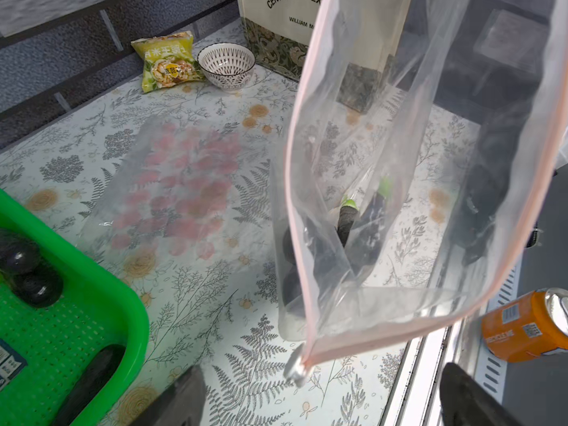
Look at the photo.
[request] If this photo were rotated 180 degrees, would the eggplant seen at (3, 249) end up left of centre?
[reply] no
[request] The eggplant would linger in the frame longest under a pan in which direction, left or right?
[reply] left
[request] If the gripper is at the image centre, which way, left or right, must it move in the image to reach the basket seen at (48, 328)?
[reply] left
